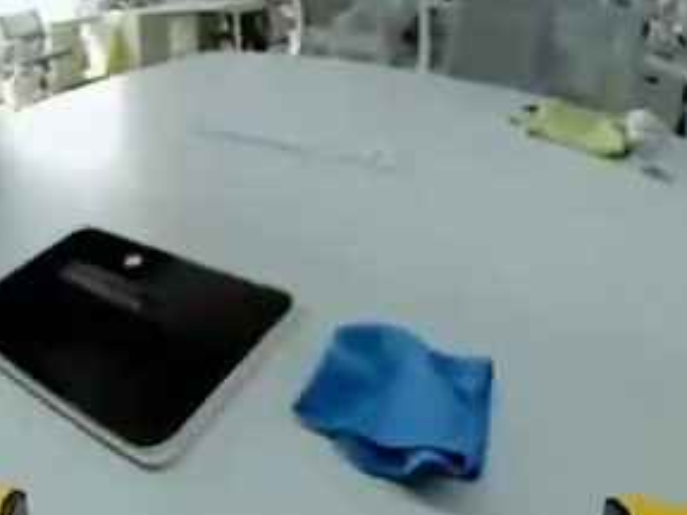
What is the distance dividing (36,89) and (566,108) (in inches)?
179.79

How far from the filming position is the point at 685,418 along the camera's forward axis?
271 millimetres

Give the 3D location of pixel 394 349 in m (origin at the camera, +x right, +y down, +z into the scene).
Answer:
(0.031, 0.054, 0.296)

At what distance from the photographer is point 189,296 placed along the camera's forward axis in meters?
0.35

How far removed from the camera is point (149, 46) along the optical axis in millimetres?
3967

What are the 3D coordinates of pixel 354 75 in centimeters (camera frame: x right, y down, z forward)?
(2.9, -39.9, 105.2)

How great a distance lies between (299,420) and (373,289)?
0.14 m

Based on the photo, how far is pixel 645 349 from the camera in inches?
13.09

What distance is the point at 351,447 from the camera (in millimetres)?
247

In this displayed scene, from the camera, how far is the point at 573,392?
0.963 ft

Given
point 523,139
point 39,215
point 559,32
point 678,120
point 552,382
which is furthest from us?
point 678,120

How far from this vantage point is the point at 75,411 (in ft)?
0.81

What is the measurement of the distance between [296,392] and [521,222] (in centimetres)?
31.3

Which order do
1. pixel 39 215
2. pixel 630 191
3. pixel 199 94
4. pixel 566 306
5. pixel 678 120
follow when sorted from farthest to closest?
pixel 678 120
pixel 199 94
pixel 630 191
pixel 39 215
pixel 566 306

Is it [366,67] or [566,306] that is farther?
[366,67]

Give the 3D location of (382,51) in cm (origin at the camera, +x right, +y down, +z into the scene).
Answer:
(19.8, -95.8, 220.4)

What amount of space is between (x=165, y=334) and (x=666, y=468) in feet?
1.08

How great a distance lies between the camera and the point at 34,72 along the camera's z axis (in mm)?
3757

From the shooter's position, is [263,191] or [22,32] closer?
[263,191]

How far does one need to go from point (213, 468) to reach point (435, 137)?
1.913ft

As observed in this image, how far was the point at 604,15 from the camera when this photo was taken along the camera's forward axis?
97.5cm

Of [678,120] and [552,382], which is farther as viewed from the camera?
[678,120]

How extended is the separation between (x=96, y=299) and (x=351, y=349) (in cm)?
19.0
